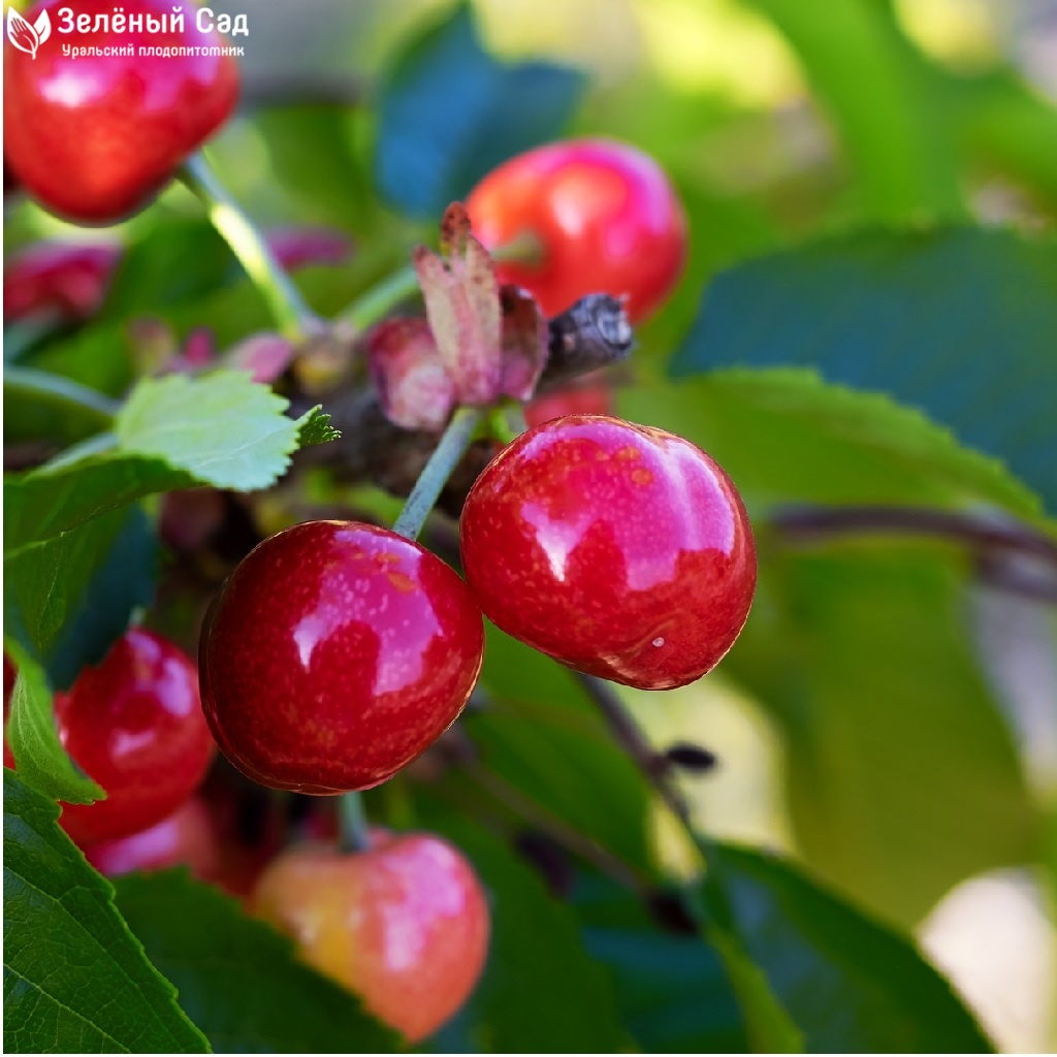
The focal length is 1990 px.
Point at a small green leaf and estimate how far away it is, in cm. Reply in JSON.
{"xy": [212, 428], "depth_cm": 15.5}
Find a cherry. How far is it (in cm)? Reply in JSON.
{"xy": [612, 551], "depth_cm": 14.8}
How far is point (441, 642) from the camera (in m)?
0.152
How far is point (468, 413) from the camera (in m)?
0.171
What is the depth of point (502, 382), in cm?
17.4
